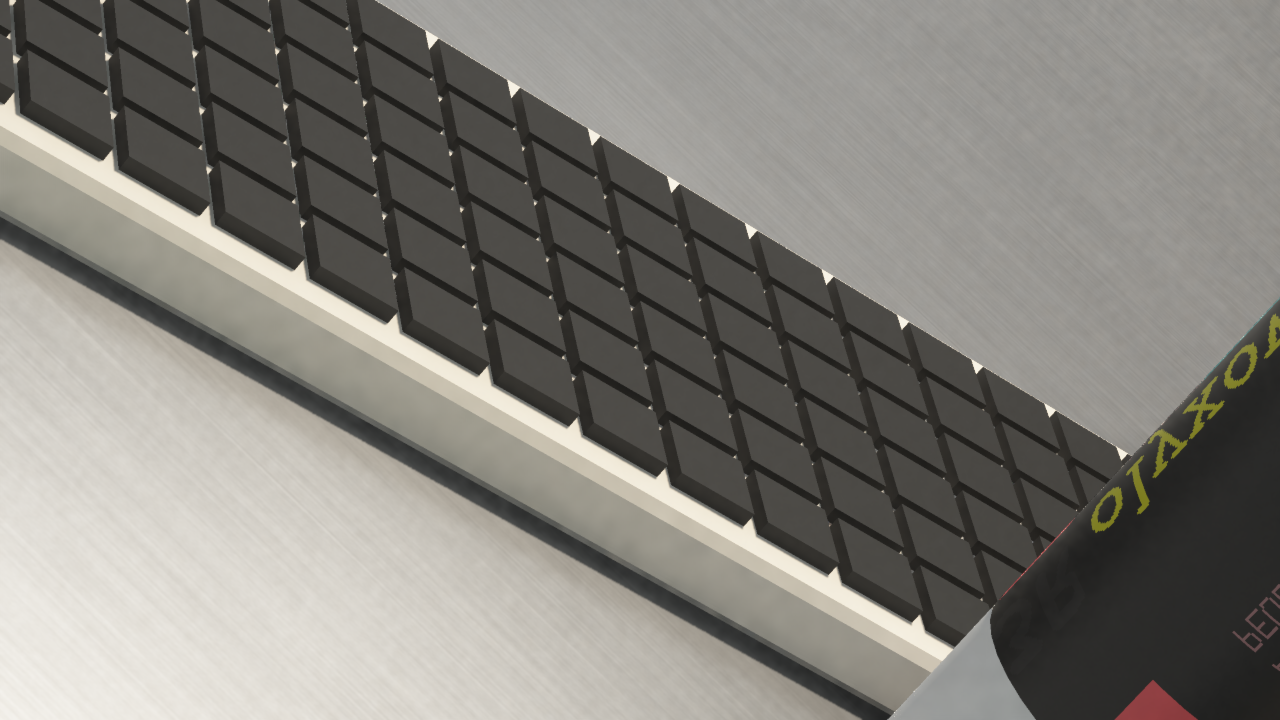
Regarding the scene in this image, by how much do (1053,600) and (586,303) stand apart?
0.112 m

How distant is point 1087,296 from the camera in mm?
1152

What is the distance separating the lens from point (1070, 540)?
861 mm

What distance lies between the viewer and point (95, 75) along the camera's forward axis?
2.822 ft

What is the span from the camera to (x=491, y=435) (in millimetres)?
873

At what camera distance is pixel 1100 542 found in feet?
2.796

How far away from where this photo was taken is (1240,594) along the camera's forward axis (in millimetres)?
834

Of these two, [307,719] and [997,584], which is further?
[997,584]

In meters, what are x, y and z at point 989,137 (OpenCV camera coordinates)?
(0.079, -0.050, 1.190)

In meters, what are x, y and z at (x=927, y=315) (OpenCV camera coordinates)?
(0.059, -0.009, 1.079)

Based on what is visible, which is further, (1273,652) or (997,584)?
(997,584)

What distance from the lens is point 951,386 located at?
100.8 centimetres

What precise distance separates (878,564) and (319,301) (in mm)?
121

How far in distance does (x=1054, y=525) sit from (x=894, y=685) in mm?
86

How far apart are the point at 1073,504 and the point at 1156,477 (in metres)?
0.157

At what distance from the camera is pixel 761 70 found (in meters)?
1.124

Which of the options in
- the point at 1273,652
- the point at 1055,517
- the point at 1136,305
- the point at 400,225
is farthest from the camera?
the point at 1136,305

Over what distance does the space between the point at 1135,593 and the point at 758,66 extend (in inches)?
11.95

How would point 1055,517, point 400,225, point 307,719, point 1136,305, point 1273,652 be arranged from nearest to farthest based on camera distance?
1. point 307,719
2. point 1273,652
3. point 400,225
4. point 1055,517
5. point 1136,305

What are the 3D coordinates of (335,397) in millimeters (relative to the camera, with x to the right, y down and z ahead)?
(-50, 6, 865)

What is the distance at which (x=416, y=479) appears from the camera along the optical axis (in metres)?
0.867

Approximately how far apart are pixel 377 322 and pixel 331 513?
0.141ft

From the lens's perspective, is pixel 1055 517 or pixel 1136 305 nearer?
pixel 1055 517
